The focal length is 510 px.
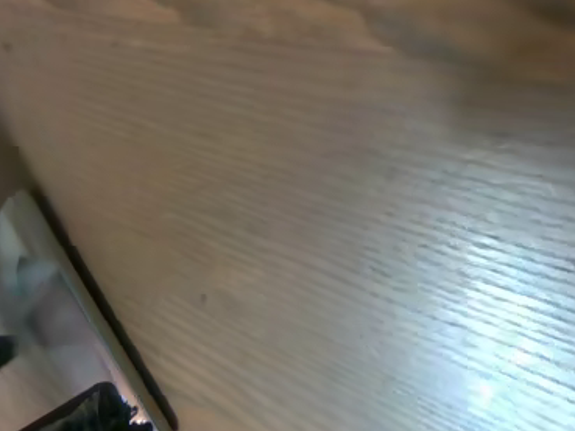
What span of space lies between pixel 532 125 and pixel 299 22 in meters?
0.080

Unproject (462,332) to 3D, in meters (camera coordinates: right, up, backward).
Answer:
(0.057, -0.038, -0.158)

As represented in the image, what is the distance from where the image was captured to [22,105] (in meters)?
0.280

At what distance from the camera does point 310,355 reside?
0.666 feet

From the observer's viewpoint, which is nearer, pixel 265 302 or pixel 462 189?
pixel 462 189

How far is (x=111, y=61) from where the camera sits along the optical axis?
0.228 m

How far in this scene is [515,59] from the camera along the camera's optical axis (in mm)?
126

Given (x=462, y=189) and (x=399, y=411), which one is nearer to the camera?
(x=462, y=189)

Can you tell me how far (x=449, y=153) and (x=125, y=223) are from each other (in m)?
0.167

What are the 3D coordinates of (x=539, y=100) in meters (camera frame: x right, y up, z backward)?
(0.066, 0.030, -0.125)

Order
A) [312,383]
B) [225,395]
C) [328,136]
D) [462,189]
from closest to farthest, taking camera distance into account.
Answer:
[462,189] → [328,136] → [312,383] → [225,395]

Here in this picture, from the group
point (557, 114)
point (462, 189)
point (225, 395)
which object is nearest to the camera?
point (557, 114)

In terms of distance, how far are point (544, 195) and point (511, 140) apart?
18 millimetres

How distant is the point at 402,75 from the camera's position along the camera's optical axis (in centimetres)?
14.7

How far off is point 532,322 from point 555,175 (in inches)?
1.80

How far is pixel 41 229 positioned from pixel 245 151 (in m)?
0.160

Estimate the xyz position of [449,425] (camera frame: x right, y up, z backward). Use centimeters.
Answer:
(5.7, -7.5, -17.1)

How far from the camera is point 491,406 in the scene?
0.519ft

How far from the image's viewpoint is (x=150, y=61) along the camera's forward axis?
0.213 m

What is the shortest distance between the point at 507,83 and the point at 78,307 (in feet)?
0.853

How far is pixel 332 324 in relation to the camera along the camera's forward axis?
19.1 cm

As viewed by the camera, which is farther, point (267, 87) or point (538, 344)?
point (267, 87)

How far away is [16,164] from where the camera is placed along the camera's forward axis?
0.302 metres
